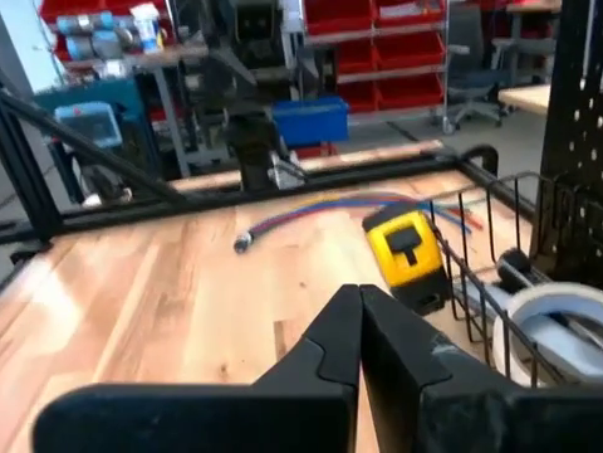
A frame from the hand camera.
Tell me the distance from the viewpoint to point (103, 47). A rough figure will do. 199 centimeters.
Tell me the distance from the viewpoint to point (297, 73). A rough figure will do. 44 centimeters.
Tell me the distance from the viewpoint to point (390, 345). A rough figure will do. 7 centimeters.
Tell me the distance from the viewpoint to point (13, 34). A rough figure will do. 333 centimeters.
